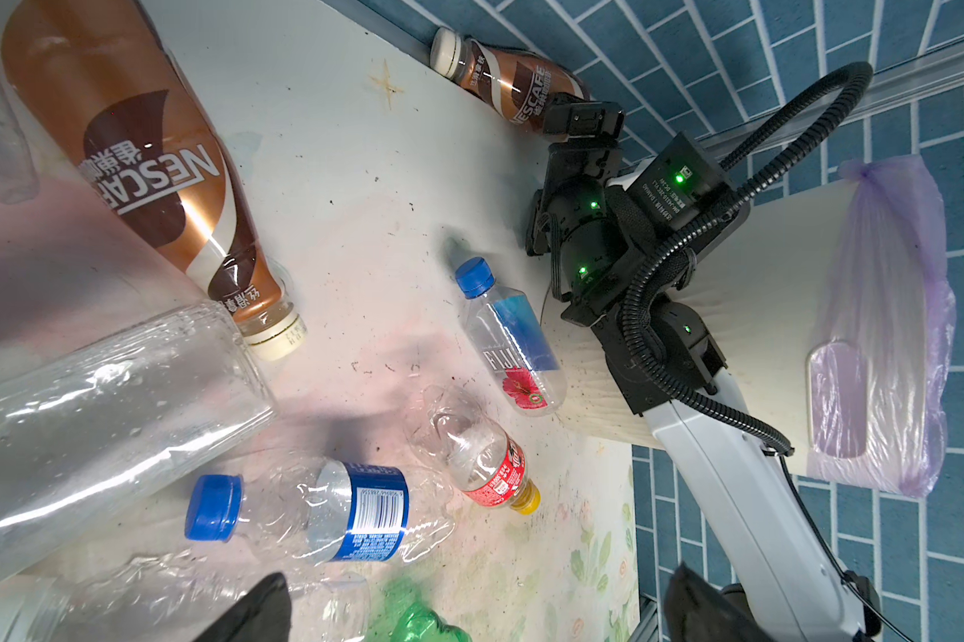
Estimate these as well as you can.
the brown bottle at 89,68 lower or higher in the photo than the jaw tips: Higher.
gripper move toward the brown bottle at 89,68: 14.5 cm left, then 11.7 cm up, then 11.9 cm forward.
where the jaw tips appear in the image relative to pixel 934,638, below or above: Above.
